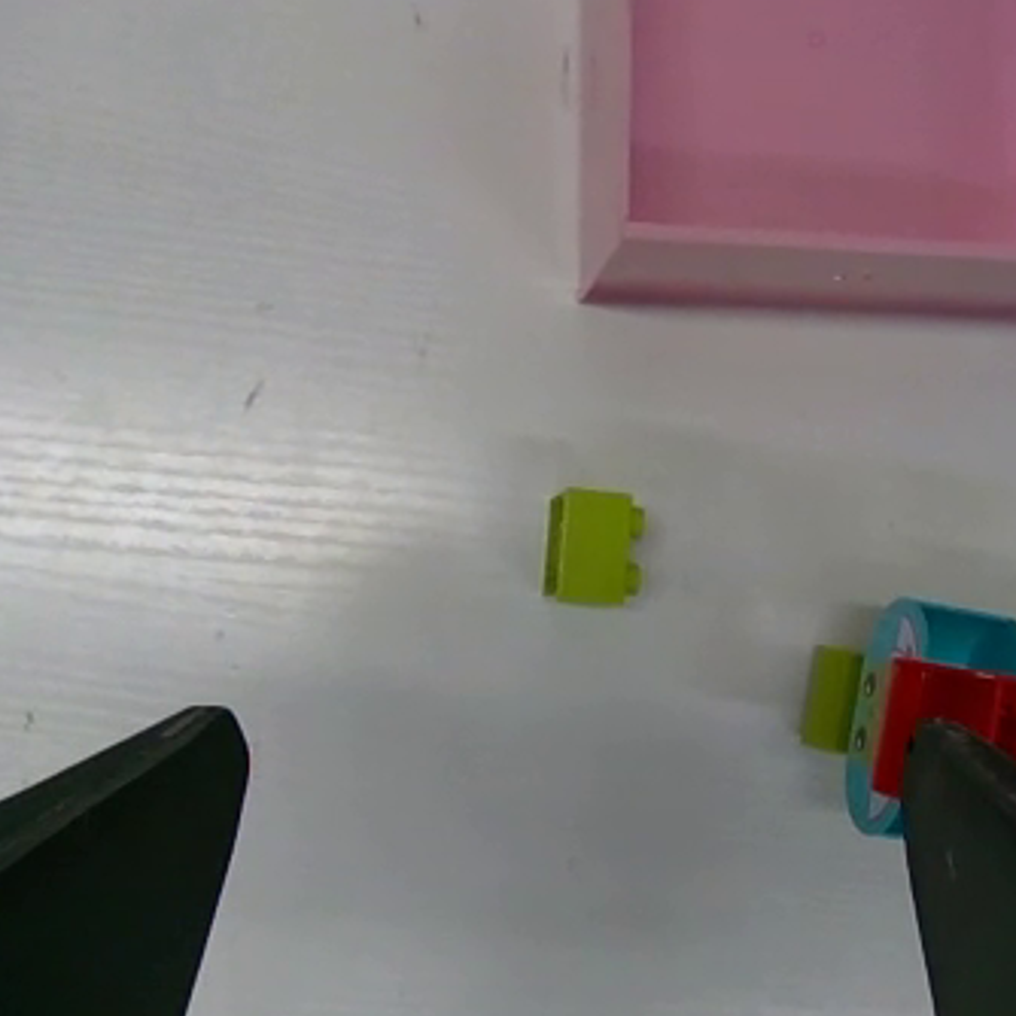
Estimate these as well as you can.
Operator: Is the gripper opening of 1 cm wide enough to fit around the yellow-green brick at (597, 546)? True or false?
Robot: False
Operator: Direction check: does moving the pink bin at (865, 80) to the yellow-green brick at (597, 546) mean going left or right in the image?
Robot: left
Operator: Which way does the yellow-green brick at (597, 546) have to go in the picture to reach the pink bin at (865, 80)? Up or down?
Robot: up
